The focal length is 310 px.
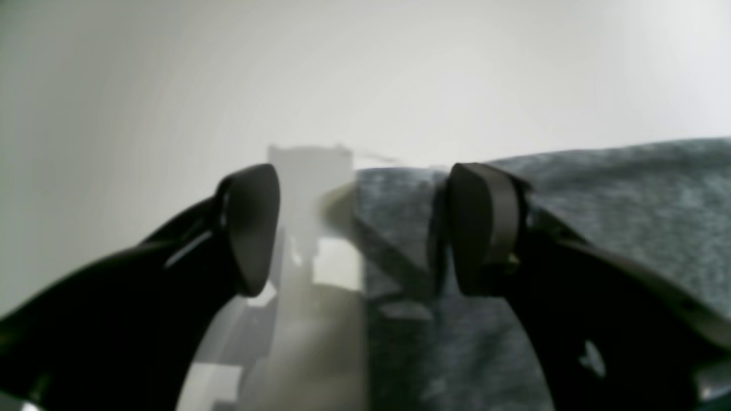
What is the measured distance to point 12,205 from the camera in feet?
0.537

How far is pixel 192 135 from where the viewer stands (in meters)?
0.155

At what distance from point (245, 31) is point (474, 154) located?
5.32 inches

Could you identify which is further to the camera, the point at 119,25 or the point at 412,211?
the point at 119,25

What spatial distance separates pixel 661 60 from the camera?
128 mm

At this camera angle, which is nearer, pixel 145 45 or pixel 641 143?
pixel 641 143

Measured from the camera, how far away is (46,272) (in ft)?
0.496

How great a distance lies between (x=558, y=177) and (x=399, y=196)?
6.4 centimetres

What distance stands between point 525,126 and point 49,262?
0.235 meters

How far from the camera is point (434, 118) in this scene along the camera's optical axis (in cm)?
13.7

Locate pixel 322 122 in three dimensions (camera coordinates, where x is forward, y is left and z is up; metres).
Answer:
(0.145, 0.023, 0.040)

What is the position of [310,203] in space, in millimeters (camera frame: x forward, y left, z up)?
(138, 27, 2)

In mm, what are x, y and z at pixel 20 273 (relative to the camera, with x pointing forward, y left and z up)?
(154, 179, -33)

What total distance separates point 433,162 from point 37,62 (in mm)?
244

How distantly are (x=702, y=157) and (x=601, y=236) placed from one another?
49 mm

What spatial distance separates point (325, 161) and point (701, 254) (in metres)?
0.151

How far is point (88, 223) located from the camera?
0.503 feet

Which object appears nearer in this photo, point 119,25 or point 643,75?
point 643,75

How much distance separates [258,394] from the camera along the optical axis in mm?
125

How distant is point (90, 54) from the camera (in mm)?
178

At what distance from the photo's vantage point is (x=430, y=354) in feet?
0.392
